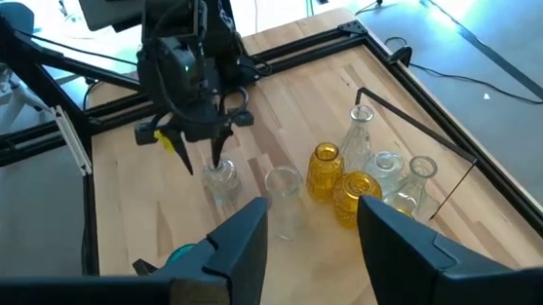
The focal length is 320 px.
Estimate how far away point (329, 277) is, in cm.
48.2
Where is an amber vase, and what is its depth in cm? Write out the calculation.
Location: (324, 165)
Endpoints: (308, 169), (341, 174)
Size in pixels = sqrt((341 - 308)^2 + (174 - 169)^2) = 33 px
Actual size: about 5.3 cm
Depth = focal length * actual size / size in pixels = 320 * 5.3 / 33 = 51.4 cm
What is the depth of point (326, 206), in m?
0.547
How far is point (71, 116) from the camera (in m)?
0.689
